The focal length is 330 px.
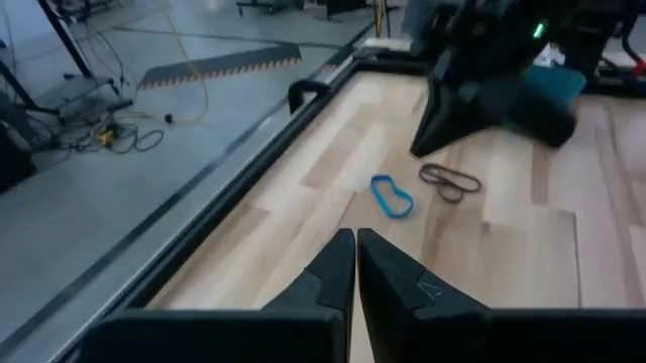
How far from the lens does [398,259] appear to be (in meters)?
0.08

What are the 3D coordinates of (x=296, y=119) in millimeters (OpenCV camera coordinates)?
(-46, -102, 514)

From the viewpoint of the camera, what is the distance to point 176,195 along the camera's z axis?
173.8cm

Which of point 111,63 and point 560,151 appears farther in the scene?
point 111,63

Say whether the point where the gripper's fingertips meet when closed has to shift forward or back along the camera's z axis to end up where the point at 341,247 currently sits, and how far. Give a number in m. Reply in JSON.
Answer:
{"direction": "back", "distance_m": 0.021}

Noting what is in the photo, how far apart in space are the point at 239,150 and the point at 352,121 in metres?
1.57

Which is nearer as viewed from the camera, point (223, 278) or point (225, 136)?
point (223, 278)

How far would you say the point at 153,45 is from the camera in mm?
3642

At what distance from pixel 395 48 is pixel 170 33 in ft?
13.46

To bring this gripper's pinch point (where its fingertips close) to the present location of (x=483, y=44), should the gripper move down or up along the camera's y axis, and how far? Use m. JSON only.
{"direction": "up", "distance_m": 0.125}

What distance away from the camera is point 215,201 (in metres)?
0.39

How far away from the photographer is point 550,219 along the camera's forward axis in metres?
0.34

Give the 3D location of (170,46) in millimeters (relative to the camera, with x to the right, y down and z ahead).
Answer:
(-1711, -1514, 3563)

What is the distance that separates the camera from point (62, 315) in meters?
1.28

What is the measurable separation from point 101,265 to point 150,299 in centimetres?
142.1

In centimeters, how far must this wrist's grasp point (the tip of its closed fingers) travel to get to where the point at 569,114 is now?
18.8

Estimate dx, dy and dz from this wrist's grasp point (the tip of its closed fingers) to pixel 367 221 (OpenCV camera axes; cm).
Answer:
(3.7, 2.2, 25.5)

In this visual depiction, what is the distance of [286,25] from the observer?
3715 millimetres

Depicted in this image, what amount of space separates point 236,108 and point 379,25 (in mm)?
1577

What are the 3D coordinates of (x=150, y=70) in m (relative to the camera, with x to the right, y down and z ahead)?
(-1.690, -1.107, 3.133)

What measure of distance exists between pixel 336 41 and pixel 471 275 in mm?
3269

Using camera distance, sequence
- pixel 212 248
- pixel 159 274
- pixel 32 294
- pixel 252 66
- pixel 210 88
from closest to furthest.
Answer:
pixel 159 274 < pixel 212 248 < pixel 32 294 < pixel 210 88 < pixel 252 66

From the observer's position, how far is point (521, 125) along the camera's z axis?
20.8cm

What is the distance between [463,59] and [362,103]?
301 mm

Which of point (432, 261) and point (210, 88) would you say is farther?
point (210, 88)

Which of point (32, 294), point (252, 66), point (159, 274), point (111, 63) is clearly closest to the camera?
point (159, 274)

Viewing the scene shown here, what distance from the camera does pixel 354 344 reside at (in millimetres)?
269
